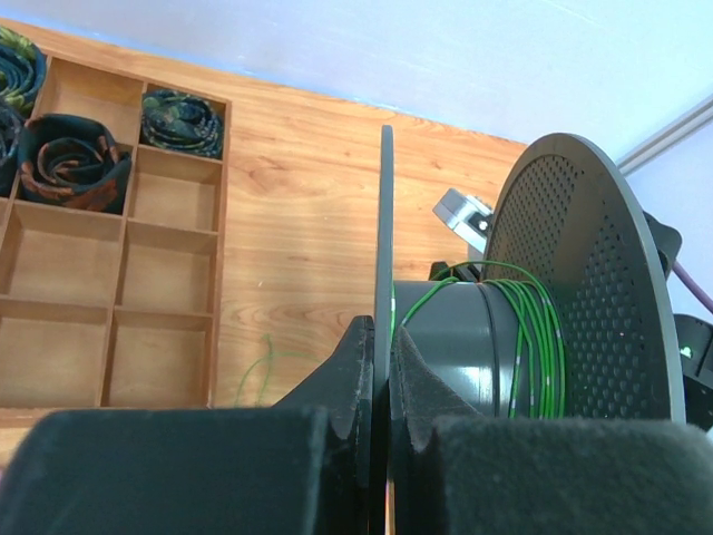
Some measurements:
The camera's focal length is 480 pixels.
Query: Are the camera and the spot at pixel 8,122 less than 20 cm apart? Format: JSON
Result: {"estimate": false}
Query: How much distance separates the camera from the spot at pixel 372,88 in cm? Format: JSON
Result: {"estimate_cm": 69}
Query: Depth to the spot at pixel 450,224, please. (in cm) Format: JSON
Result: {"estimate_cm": 33}
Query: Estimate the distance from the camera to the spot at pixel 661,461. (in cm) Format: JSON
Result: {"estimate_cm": 3}
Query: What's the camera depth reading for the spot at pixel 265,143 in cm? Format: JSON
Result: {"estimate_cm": 61}
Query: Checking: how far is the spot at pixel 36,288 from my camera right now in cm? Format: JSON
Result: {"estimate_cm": 43}
